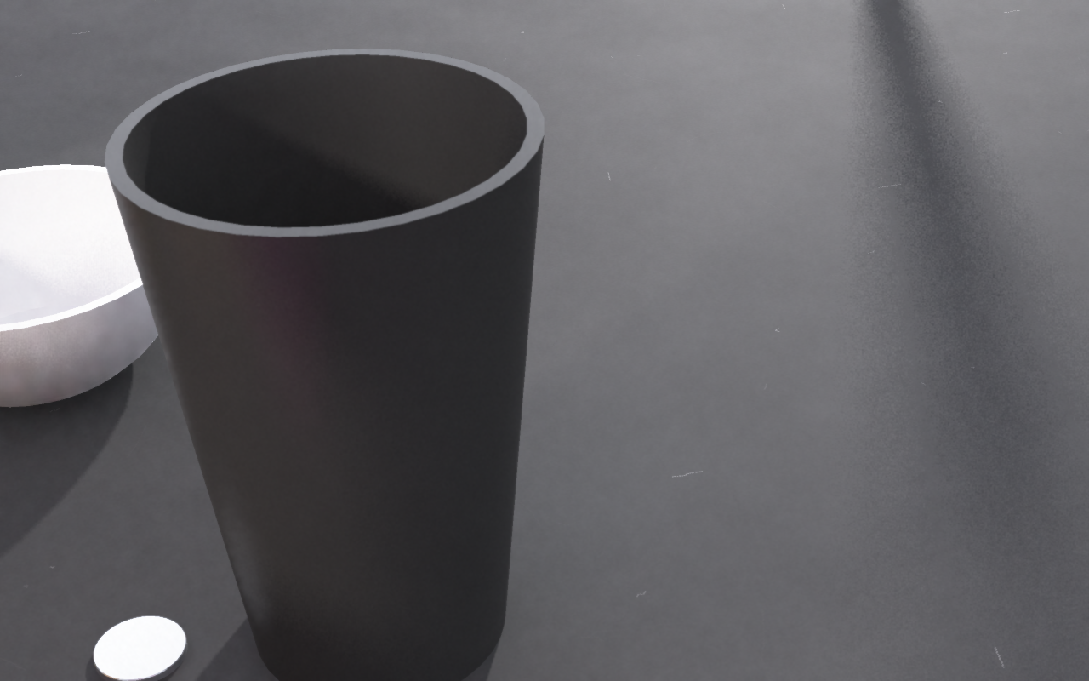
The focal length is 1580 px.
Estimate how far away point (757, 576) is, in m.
0.346
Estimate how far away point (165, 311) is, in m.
0.270
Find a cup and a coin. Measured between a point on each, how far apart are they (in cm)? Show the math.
Cup: pixel (347, 340), depth ≈ 25.9 cm
Coin: pixel (140, 649), depth ≈ 32.9 cm
Difference across the image ≈ 8.2 cm
Depth difference = 32.9 − 25.9 = 7.0 cm
Straight-line distance = √(difference across the image² + depth difference²) = √(8.2² + 7.0²) = 10.8 cm
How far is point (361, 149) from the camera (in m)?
0.316
